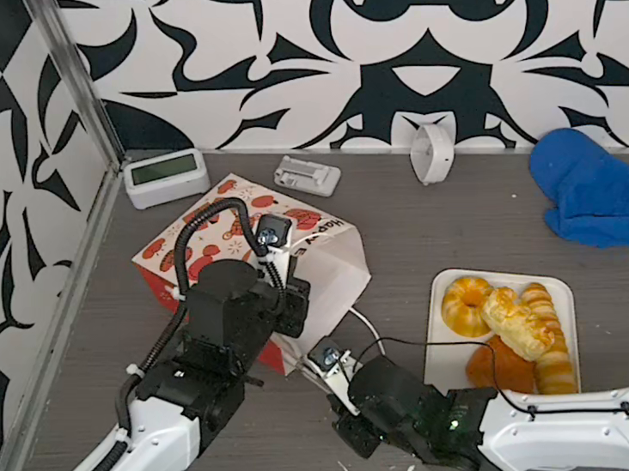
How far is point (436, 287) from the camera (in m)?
1.029
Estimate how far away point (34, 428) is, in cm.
91.6
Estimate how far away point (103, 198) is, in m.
1.232
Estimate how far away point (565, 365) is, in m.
0.937
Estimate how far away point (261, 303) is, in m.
0.710
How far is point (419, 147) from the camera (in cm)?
118.6
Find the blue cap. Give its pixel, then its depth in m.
(598, 198), 1.140 m
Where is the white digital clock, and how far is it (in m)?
(151, 181), 1.127 m
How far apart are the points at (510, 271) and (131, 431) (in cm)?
68.5
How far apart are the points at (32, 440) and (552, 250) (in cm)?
83.1
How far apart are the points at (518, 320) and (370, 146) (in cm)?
51.0
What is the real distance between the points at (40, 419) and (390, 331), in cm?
51.1
